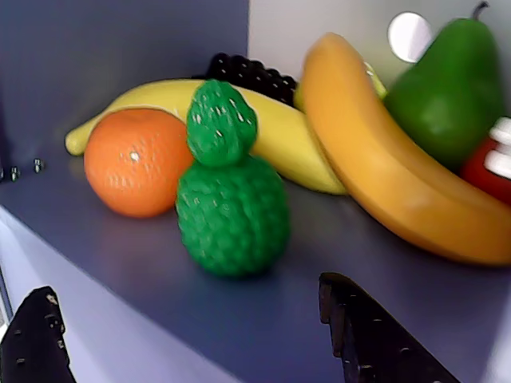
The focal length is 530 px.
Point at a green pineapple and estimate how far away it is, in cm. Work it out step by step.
Pixel: (229, 192)
Endpoints: (207, 79), (244, 275)
Apparent size = sqrt((244 - 207)^2 + (275 - 79)^2) = 199 px
Actual size: about 7.1 cm
Depth = focal length * actual size / apparent size = 530 * 7.1 / 199 = 18.9 cm
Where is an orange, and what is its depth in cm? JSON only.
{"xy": [136, 159], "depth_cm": 22.0}
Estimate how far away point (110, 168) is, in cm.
22.2
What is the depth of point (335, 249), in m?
0.220
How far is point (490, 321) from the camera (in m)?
0.180
